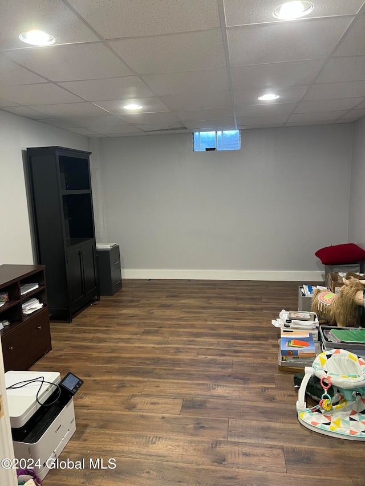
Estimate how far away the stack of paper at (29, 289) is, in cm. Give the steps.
Edges: (20, 292), (38, 283)
Physical span ≈ 19.2 cm
Span in the image = √((38 - 20)² + (292 - 283)²) = 20 px
Focal length ≈ 350 px
Depth = focal length · physical span / span in the image = 350 · 19.2 / 20 = 336.0 cm
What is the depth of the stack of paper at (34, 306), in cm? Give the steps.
Edges: (22, 313), (42, 303)
Physical span ≈ 21.4 cm
Span in the image = √((42 - 22)² + (313 - 303)²) = 22 px
Depth = focal length · physical span / span in the image = 350 · 21.4 / 22 = 340.5 cm
